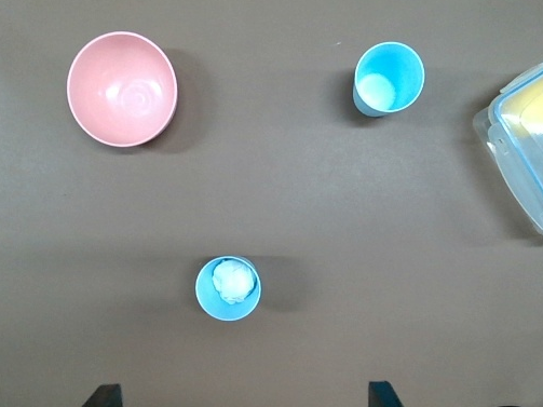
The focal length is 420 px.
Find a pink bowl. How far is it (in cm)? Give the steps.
Position in the image: (122, 89)
Edges: (121, 31), (121, 146)
Apparent size = 146 - 31 = 115 px
Actual size ≈ 13.3 cm
Depth = focal length * actual size / apparent size = 420 * 13.3 / 115 = 48.6 cm
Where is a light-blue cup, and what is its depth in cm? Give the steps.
Position in the image: (391, 72)
Edges: (389, 42), (389, 112)
Apparent size = 112 - 42 = 70 px
Actual size ≈ 8.7 cm
Depth = focal length * actual size / apparent size = 420 * 8.7 / 70 = 52.2 cm
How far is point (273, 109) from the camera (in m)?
0.540
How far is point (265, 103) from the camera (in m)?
0.539
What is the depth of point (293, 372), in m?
0.574
